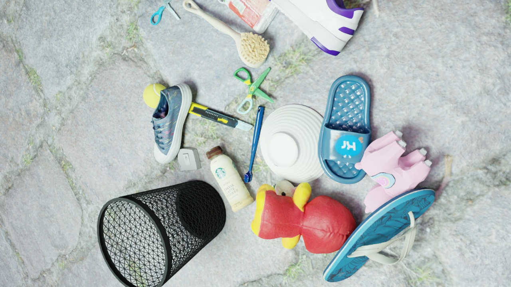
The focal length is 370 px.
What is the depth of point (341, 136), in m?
0.677
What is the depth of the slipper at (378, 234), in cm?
69.8
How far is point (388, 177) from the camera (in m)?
0.645
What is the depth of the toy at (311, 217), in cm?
75.5
